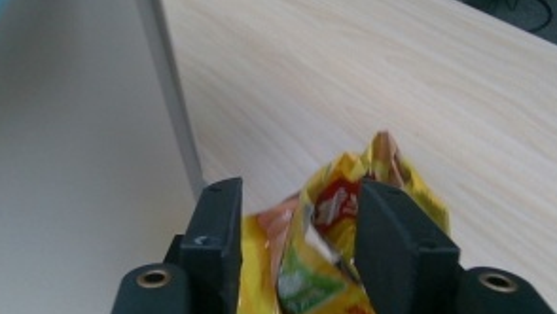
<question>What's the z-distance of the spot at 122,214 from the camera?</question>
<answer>around 16.0 cm</answer>
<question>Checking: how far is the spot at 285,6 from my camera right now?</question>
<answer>around 40.6 cm</answer>
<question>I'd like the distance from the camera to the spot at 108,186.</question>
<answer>around 14.8 cm</answer>
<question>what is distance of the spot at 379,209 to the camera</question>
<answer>around 9.2 cm</answer>
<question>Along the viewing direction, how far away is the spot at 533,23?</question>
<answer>around 143.8 cm</answer>
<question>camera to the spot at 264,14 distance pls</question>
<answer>around 40.0 cm</answer>
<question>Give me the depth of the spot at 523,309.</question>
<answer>around 6.3 cm</answer>
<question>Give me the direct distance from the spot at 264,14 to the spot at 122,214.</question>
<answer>around 29.2 cm</answer>
